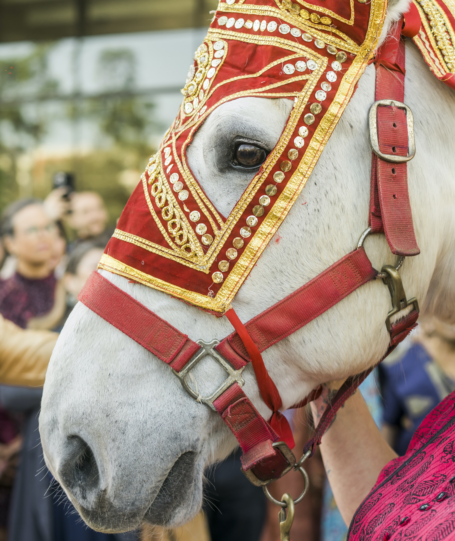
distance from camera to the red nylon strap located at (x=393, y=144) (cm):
73.9
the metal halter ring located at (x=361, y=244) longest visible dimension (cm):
4.4
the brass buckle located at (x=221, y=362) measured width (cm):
4.5
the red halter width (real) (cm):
26.2
